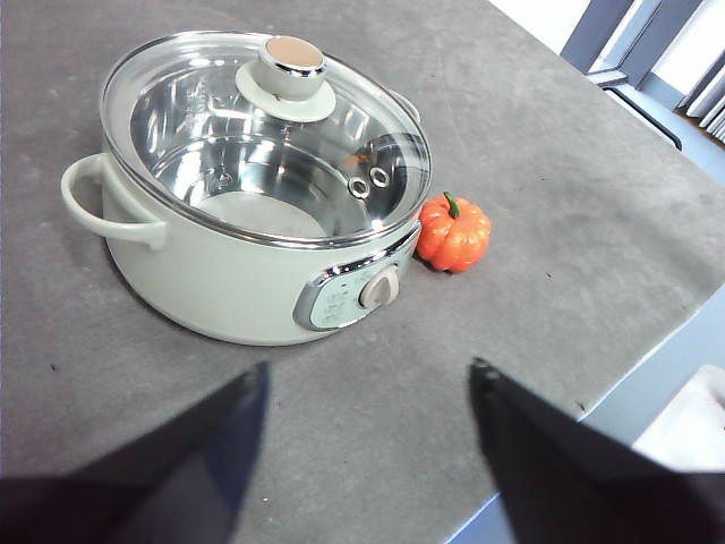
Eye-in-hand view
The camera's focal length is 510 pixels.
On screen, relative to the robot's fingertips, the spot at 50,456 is lower.
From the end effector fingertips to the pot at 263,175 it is 0.399 m.
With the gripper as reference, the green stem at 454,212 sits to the right.
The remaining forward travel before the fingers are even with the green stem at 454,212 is 0.380 m.
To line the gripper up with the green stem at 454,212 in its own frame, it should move 0.083 m right and 0.050 m down.
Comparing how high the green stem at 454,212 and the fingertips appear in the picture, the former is higher.
